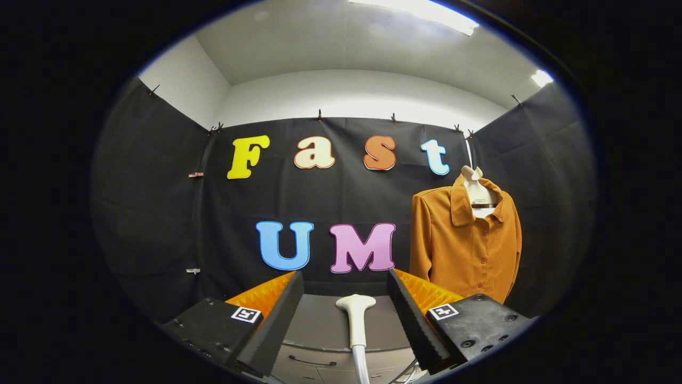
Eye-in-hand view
Question: I'd like the distance from the camera to the garment steamer at (x=356, y=316). Measure in inches. Leave out the unit.
Answer: 13

Question: Does the point at (x=315, y=273) appear deeper in the image than the orange-brown shirt at (x=464, y=240)?
Answer: yep

Question: Please report the distance between the lens and the point at (x=327, y=81). Measure in inches. Leave out the unit.
Answer: 46

